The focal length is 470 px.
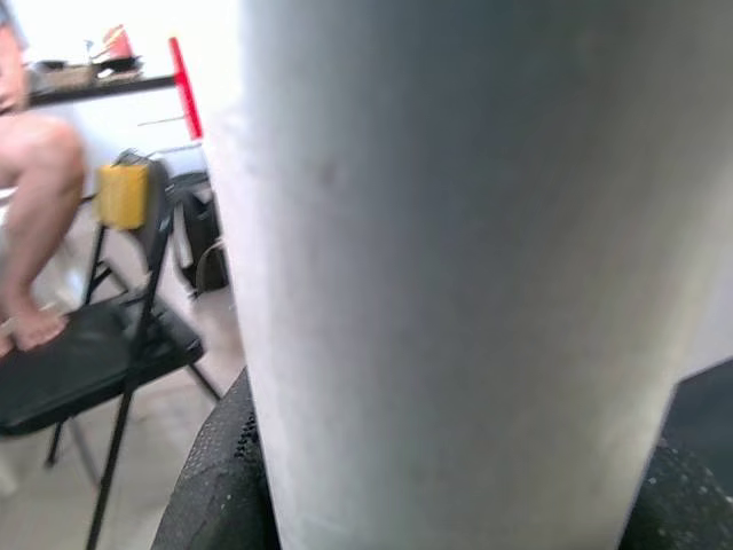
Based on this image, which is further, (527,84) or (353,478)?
(353,478)

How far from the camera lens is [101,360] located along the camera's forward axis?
90.8 cm

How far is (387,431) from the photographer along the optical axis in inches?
2.26

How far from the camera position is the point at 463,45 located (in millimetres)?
41

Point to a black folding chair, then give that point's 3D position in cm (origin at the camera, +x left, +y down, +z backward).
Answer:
(80, 356), at (57.7, 16.9, -92.6)

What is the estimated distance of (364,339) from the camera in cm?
5.3

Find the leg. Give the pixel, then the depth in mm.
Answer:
(457, 275), 48 mm

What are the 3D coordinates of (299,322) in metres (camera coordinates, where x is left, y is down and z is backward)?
(0.008, 0.006, -0.055)

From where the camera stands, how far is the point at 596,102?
0.137 ft

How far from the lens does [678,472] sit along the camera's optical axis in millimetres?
65

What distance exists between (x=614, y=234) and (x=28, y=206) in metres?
1.115

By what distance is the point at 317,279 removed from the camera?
51 mm

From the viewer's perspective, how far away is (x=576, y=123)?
0.139 ft

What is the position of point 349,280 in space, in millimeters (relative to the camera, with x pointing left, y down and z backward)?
(2, 1, -50)

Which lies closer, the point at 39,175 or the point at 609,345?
the point at 609,345

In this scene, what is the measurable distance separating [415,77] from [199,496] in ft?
0.190

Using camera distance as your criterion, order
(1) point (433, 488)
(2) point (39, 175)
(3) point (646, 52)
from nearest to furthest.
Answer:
(3) point (646, 52) → (1) point (433, 488) → (2) point (39, 175)

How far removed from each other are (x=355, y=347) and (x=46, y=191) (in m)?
1.087

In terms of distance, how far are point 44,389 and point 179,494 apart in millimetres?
1015
